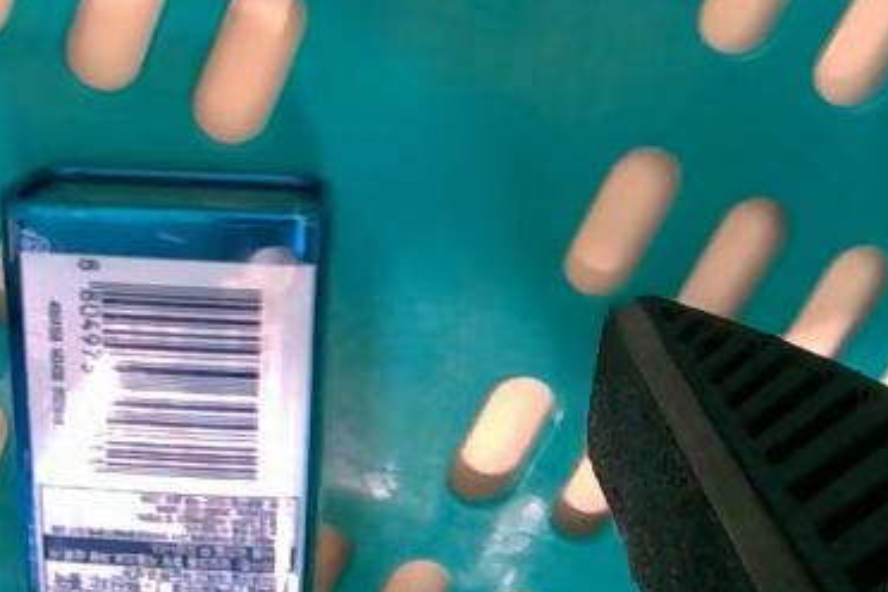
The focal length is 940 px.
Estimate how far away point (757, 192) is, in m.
0.130
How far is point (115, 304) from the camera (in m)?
0.112
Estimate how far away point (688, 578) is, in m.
0.088
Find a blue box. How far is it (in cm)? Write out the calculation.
Pixel: (173, 461)
Edge pixels: (20, 453), (316, 453)
Size in the image = 316 - 20 = 296 px
Real size ≈ 3.8 cm
Depth = focal length * real size / size in the image = 940 * 3.8 / 296 = 12.1 cm
